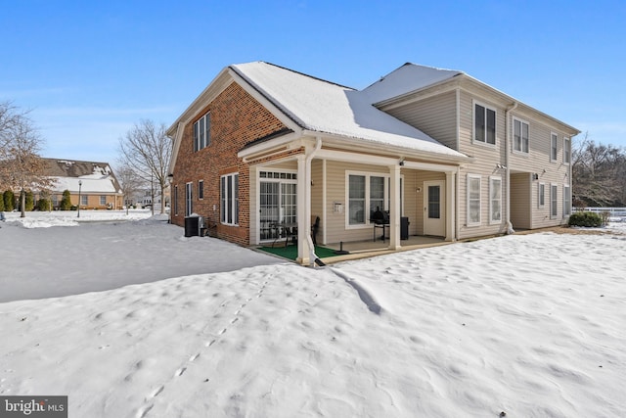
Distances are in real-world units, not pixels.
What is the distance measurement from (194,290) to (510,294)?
4992 mm

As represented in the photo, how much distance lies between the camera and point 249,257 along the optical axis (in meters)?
7.86

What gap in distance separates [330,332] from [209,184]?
10.5 metres

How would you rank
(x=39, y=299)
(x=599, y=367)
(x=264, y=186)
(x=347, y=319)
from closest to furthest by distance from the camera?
(x=599, y=367) < (x=347, y=319) < (x=39, y=299) < (x=264, y=186)

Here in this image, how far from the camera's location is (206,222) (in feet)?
41.5

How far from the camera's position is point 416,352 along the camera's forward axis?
308 cm

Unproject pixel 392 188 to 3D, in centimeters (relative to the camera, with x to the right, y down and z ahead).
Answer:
(220, -57, 860)

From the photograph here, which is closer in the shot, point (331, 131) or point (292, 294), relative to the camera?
point (292, 294)

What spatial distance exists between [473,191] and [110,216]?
96.9 ft

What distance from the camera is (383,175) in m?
11.4

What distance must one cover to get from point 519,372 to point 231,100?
10.9 m

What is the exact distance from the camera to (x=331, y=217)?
402 inches

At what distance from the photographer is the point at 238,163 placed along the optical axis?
405 inches

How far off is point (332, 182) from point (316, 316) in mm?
6591

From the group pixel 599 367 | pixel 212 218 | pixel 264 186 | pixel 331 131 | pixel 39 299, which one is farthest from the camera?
pixel 212 218

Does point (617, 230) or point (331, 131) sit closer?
point (331, 131)

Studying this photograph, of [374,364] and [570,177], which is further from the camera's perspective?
[570,177]

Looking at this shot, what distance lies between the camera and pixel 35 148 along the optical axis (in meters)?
23.1

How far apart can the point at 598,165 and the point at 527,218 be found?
114 ft

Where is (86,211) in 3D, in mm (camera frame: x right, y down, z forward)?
(-26729, 346, 36812)

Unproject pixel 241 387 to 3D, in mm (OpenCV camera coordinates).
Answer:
(-587, 1454, 2547)

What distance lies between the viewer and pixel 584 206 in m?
26.5

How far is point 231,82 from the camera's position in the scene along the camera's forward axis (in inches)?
432
